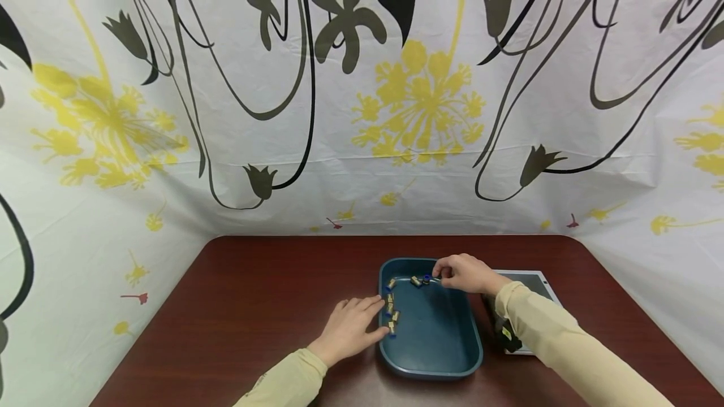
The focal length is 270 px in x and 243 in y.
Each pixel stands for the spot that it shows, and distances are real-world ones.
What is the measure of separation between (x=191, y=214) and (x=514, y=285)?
693mm

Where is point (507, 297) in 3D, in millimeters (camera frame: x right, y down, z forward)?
(213, 148, 379)

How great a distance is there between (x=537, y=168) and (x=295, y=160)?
0.518 metres

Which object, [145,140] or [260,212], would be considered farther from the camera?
[260,212]

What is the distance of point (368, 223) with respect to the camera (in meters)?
0.692

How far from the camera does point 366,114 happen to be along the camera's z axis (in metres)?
0.490

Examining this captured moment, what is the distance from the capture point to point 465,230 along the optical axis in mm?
706

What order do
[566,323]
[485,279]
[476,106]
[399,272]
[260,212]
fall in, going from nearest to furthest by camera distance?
[566,323], [485,279], [476,106], [399,272], [260,212]

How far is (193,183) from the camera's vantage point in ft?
1.978

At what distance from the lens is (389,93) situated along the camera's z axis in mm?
467

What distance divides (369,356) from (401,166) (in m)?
0.402

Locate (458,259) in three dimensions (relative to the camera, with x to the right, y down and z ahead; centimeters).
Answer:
(17.5, 10.8, 46.1)

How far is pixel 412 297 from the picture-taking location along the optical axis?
578 millimetres

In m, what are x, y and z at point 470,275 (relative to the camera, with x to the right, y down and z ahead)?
(0.185, 0.130, 0.435)

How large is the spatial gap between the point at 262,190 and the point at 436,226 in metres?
0.441

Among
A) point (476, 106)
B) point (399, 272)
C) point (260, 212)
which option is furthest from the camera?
point (260, 212)

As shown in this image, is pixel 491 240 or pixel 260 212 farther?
pixel 491 240

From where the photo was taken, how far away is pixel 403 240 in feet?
2.477

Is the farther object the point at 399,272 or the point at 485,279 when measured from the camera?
the point at 399,272

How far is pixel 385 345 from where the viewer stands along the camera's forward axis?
0.494 metres

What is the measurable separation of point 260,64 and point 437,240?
609 millimetres

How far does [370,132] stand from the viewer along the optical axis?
1.681 feet

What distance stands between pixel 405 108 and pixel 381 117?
4.6 centimetres
